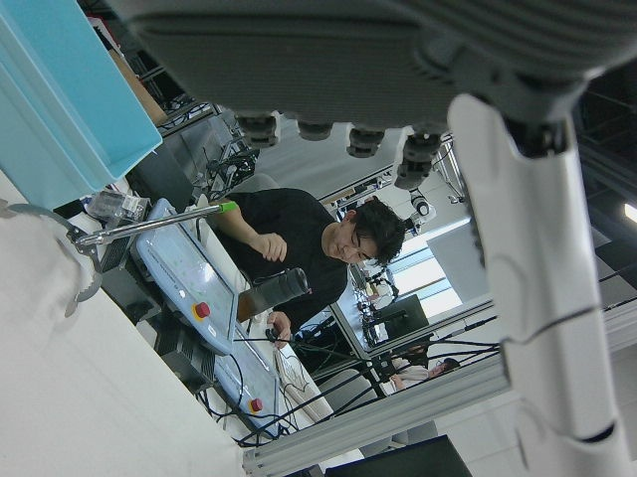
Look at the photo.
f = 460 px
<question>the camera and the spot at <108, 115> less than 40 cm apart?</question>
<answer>no</answer>
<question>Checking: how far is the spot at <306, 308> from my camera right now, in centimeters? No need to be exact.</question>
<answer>The spot at <306, 308> sits about 169 cm away.</answer>
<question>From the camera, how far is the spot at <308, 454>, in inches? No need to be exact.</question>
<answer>Somewhere near 32 in.</answer>
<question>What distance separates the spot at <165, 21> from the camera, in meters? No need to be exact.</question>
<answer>Depth: 0.07 m.</answer>
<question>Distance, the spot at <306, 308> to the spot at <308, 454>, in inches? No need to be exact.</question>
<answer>~35 in</answer>
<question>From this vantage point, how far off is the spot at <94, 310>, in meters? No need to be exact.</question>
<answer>Somewhere near 0.63 m.</answer>
